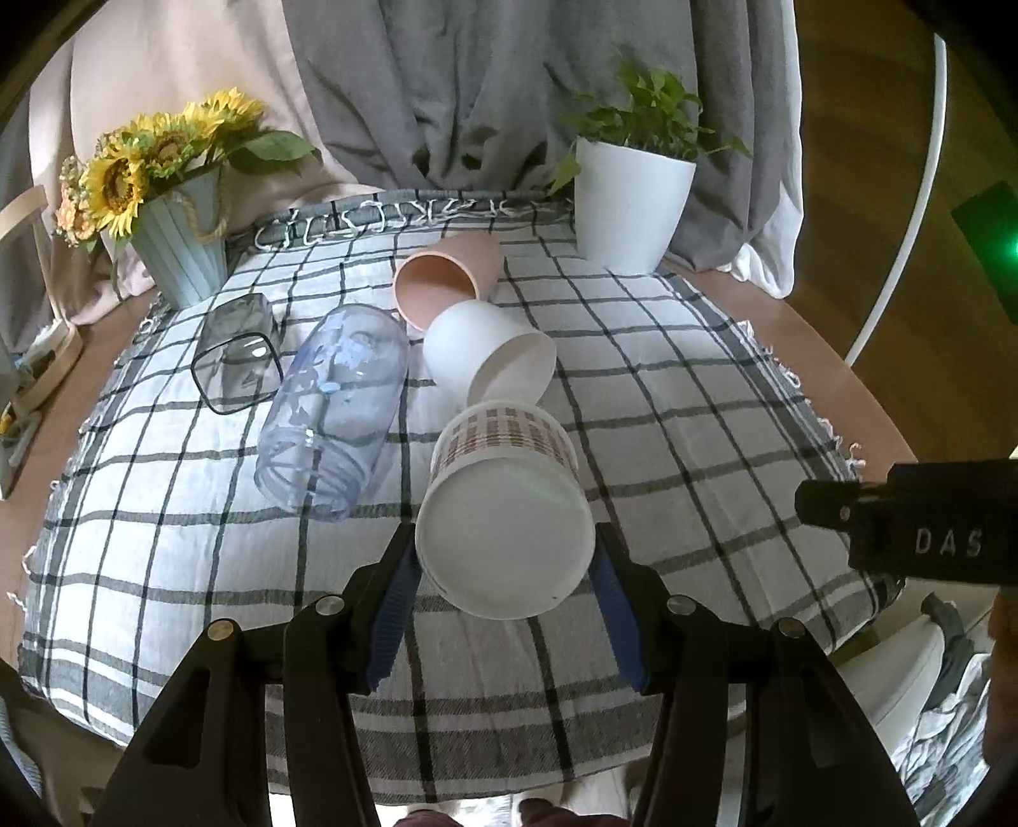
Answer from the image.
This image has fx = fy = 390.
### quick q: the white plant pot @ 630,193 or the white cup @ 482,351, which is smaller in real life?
The white cup.

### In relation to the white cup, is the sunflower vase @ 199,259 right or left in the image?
Left.

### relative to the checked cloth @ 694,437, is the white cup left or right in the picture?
Left.

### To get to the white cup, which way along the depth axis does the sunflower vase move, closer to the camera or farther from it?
Closer.

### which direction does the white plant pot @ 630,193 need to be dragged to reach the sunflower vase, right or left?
Left.

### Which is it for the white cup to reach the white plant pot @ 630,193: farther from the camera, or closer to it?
Farther.

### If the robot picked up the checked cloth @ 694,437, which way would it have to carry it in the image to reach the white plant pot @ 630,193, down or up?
Up.

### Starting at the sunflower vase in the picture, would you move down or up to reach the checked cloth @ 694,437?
Down.

